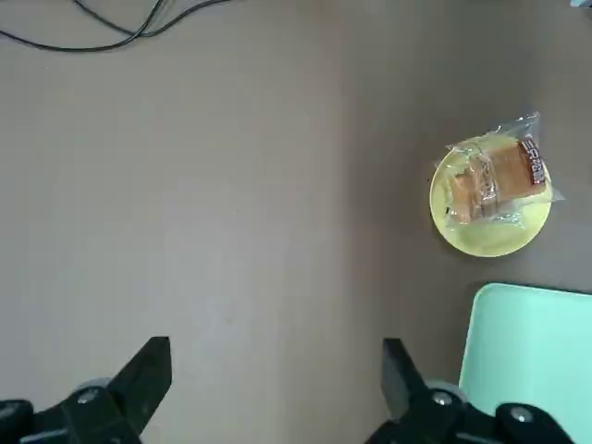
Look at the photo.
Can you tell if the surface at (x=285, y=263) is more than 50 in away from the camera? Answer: Nope
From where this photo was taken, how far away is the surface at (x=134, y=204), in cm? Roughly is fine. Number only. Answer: 57
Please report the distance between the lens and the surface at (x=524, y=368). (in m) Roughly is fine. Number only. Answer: 0.57
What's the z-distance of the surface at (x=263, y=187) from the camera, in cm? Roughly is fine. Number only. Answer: 56
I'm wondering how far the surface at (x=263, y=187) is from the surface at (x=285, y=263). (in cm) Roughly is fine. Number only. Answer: 12
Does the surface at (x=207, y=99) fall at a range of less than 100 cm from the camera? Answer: Yep
